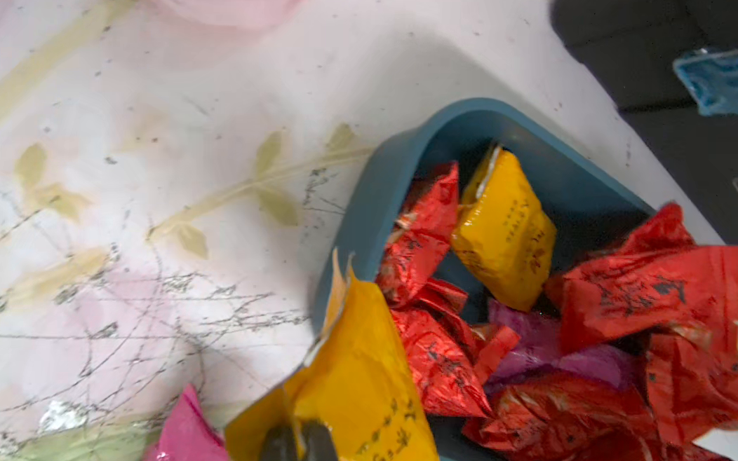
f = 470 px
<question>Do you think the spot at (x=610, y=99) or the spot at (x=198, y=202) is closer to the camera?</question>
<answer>The spot at (x=198, y=202) is the nearer one.</answer>
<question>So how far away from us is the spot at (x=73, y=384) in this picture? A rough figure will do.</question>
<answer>Somewhere near 21 cm.</answer>
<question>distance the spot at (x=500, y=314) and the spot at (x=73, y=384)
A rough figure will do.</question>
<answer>Close to 25 cm.</answer>
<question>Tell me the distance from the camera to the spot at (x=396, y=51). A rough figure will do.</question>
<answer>It's about 29 cm away.</answer>
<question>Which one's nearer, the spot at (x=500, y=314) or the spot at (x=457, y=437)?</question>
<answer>The spot at (x=457, y=437).</answer>
